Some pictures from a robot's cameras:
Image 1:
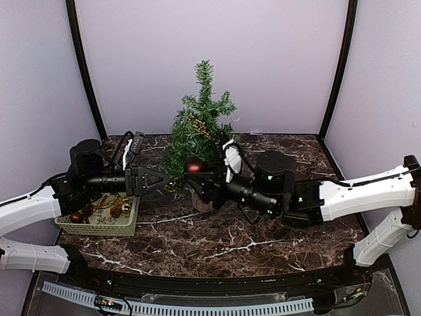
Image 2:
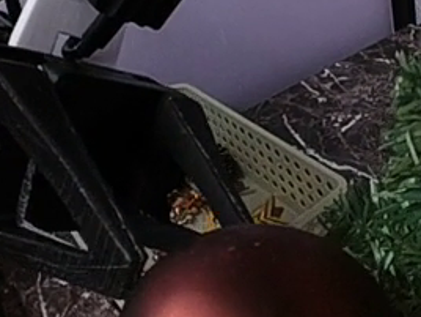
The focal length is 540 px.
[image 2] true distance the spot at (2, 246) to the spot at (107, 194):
4 cm
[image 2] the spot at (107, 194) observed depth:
15 cm
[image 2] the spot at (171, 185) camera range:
22 cm
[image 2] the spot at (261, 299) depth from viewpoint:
8 cm
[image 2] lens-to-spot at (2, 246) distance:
17 cm
